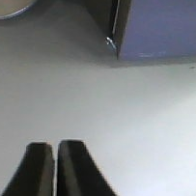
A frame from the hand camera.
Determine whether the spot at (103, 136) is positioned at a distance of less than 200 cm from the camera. Yes
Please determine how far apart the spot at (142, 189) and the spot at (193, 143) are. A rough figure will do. Best guess: 15 cm.
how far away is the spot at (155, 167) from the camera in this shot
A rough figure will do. Roughly 108 cm.
